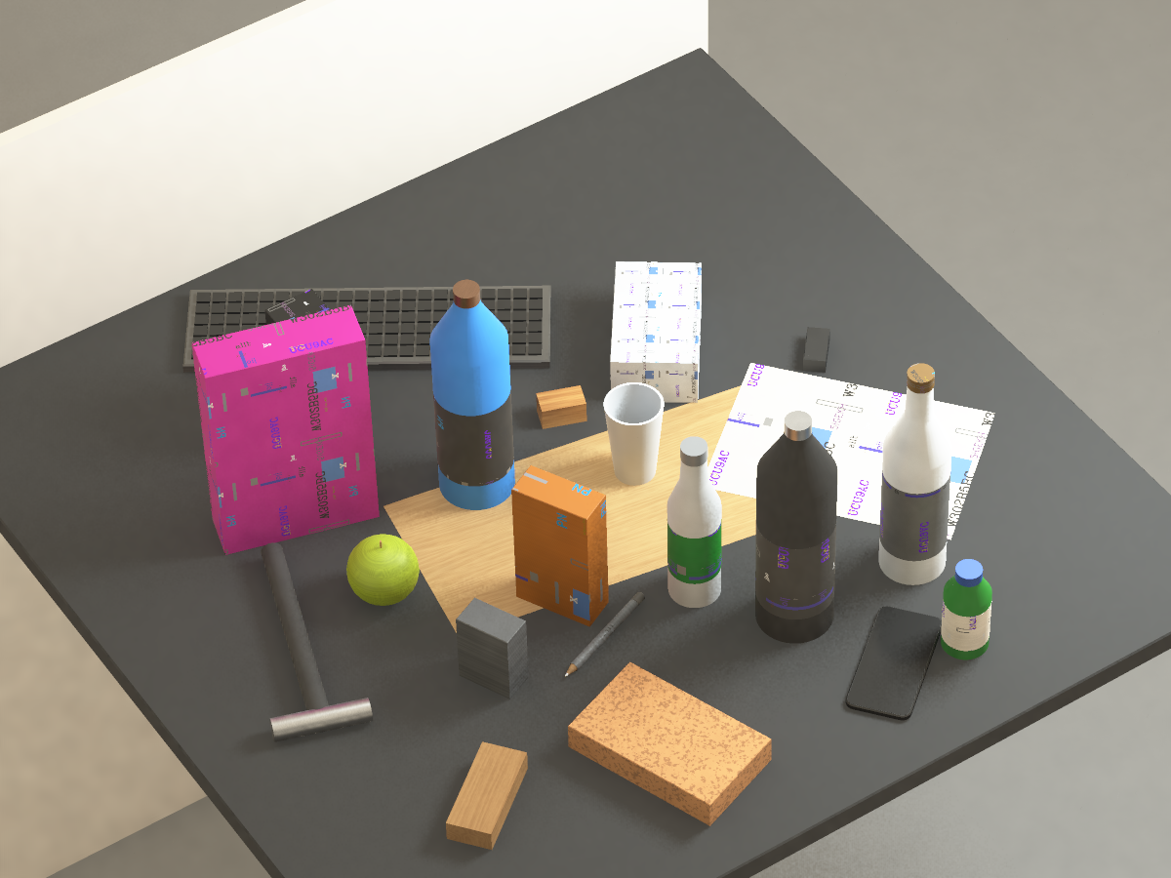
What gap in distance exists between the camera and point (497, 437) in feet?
16.589

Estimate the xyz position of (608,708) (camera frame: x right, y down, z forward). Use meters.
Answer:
(0.025, 0.294, 4.869)

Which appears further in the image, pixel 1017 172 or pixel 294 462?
pixel 1017 172

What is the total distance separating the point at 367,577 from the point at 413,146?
72.0 cm

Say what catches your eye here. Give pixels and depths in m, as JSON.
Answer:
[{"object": "bottle", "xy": [795, 535], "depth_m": 4.850}]

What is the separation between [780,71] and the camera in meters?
7.054

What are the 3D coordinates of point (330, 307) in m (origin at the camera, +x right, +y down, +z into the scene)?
(-0.305, -0.157, 5.342)

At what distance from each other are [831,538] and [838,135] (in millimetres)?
2145

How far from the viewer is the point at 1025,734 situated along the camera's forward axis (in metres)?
6.097

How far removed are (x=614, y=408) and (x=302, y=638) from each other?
459 millimetres

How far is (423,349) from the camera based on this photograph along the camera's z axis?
5.289 meters

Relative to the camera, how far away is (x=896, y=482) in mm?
4926

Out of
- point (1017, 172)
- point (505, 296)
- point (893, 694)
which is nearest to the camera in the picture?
point (893, 694)

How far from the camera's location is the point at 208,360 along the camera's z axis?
16.078 ft

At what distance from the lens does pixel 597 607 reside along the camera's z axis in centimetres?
500.0

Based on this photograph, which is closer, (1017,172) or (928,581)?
(928,581)

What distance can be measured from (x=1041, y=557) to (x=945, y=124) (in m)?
2.000

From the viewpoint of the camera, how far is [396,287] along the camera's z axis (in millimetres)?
5388
